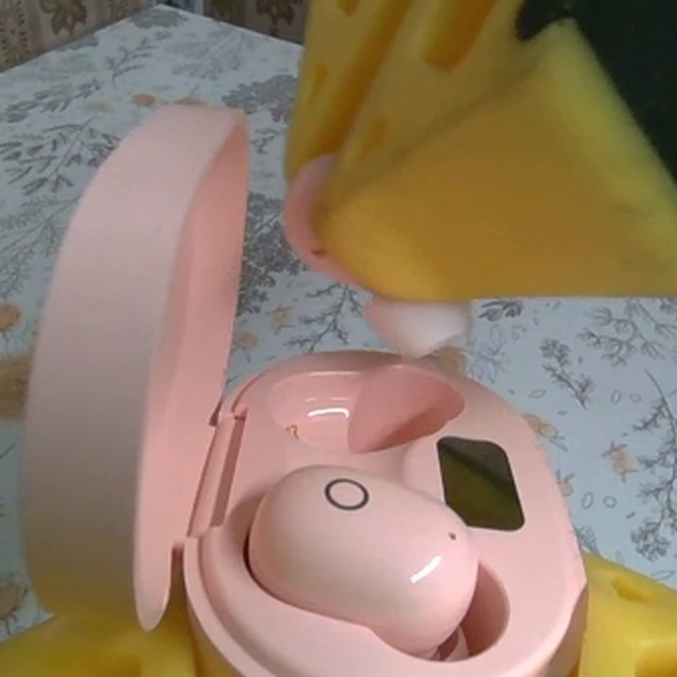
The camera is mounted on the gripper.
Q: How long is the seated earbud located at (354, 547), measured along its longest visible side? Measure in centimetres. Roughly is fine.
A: 2 centimetres
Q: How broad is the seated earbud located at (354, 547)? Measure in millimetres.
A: 13 millimetres
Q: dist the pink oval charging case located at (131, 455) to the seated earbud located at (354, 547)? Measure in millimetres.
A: 25 millimetres
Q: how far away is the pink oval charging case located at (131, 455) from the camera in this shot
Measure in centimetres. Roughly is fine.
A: 5 centimetres
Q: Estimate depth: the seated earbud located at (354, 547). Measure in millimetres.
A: 67 millimetres
